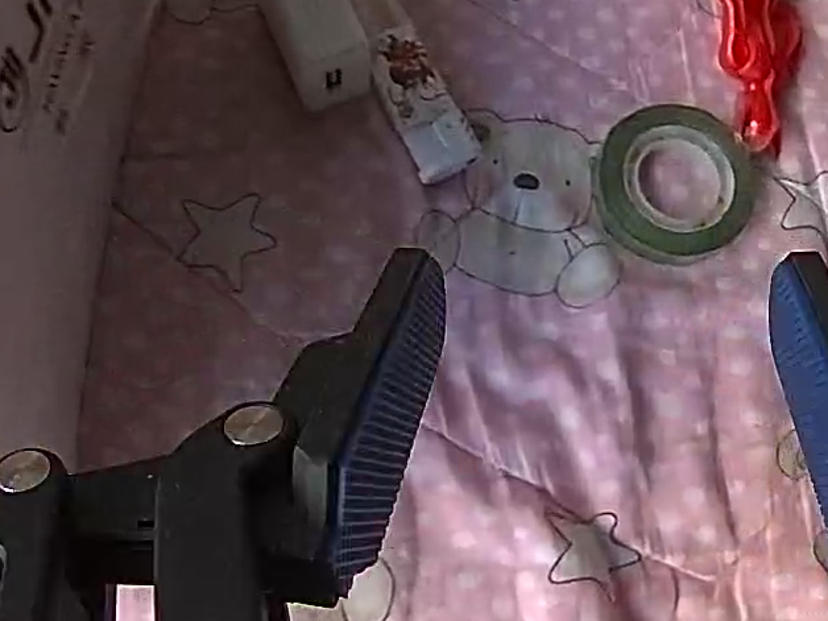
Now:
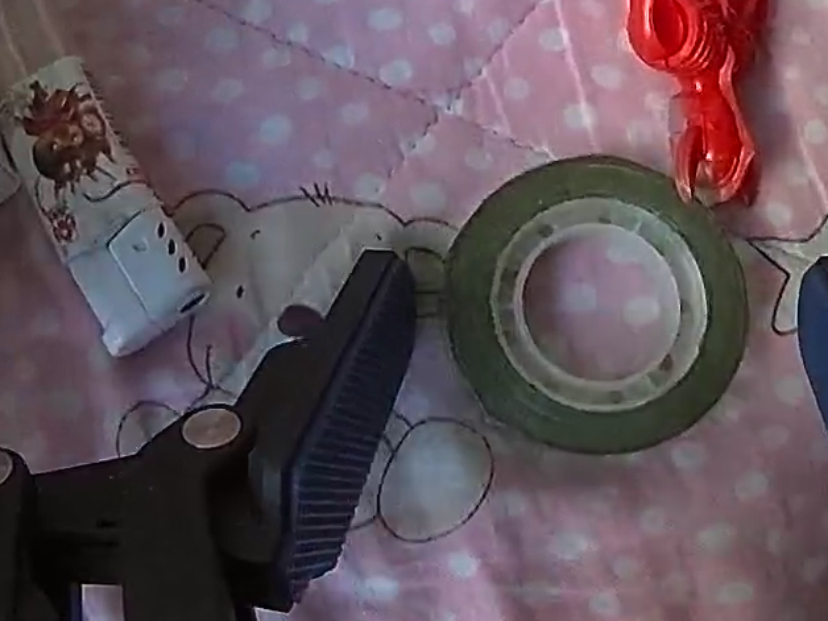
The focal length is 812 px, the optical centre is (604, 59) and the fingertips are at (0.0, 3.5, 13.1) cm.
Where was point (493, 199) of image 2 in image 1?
[629, 118]
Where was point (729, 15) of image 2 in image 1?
[775, 53]
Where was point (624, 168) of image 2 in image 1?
[704, 116]
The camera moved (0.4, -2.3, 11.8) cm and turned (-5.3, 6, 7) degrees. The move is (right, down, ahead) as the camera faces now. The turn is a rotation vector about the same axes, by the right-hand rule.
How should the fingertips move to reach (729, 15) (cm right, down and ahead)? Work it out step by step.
Same point in image 1: (775, 53)
Lens distortion: small
Without the rotation = (775, 53) rotated by (5.3, -6, -7) degrees = (682, -37)
Shift in y = -37 - 15 = -52 px
Pixels from centre = -37 - 59 = -96 px
Depth = (focal length * move down - pixels from centre * move ahead) / shift = (812 * (-2.3) - (-96) * 11.8) / (-52) = (-1867.6 - (-1132.8)) / (-52) = -734.8 / (-52) = 14.1 cm
Right of the camera = (x - centre x) * depth / focal length = (729 - 604) * 14.1 / 812 = 2.2 cm
Down from the camera = (y - centre y) * depth / focal length = (15 - 59) * 14.1 / 812 = -0.8 cm
Offset = (right, down, depth) - fingertips = (2.2, -0.8, 14.1) - (0.0, 3.5, 13.1) = (2.2, -4.3, 1.0) cm
Is that point where the fingertips would close? no
